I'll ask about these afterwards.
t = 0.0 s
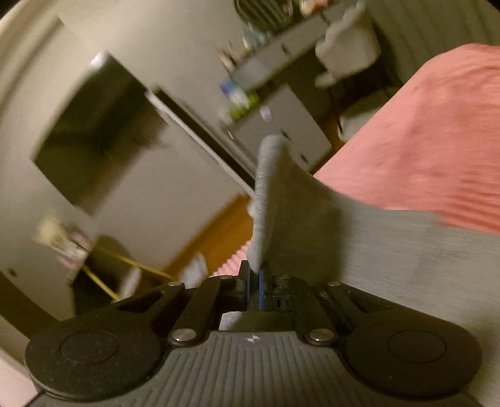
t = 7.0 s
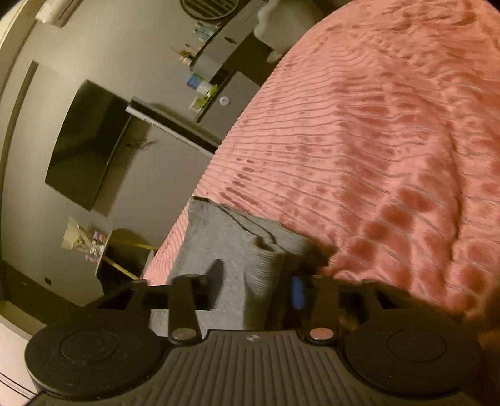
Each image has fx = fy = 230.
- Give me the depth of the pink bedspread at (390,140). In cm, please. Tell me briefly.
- Estimated at 13.5 centimetres.
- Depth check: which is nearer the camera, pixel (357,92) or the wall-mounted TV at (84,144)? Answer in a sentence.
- Pixel (357,92) is nearer.
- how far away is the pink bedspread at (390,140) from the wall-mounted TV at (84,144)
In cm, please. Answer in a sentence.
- It comes to 194.2 centimetres.
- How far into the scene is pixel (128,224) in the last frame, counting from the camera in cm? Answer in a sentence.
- Pixel (128,224) in the last frame sits about 184.7 centimetres away.
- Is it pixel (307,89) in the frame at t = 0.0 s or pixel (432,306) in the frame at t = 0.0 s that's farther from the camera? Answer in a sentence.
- I think pixel (307,89) in the frame at t = 0.0 s.
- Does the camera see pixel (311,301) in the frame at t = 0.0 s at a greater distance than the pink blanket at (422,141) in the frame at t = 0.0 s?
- No
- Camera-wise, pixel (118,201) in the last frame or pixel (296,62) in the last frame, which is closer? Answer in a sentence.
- I'd say pixel (296,62) in the last frame.
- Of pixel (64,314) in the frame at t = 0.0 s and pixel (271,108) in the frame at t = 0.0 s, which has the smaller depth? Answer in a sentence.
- Pixel (271,108) in the frame at t = 0.0 s is nearer.
